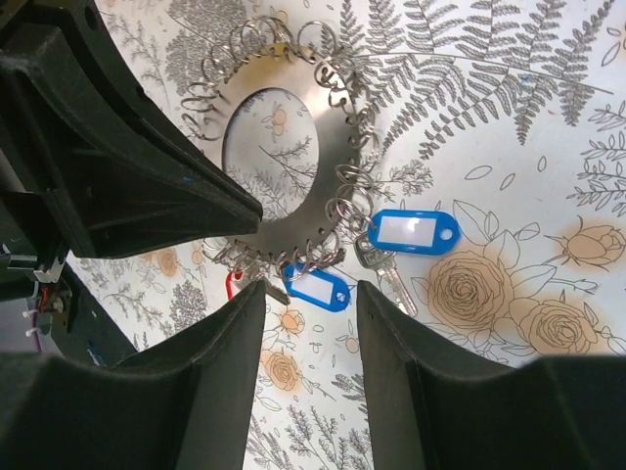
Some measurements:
Question: is the spot at 355,106 nearer to camera compared to the spot at 587,217
Format: JSON
Answer: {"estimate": false}

Question: How much distance separates the camera from the spot at 344,16 (centimetres)? Format: JSON
Answer: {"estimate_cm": 21}

Question: I'd like to know which is nearer the camera: the spot at 300,365 or the spot at 83,300. Format: JSON
Answer: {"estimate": "spot at 300,365"}

Question: Which sits further from the lens, the spot at 325,412 or the spot at 597,262? Format: JSON
Answer: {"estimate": "spot at 325,412"}

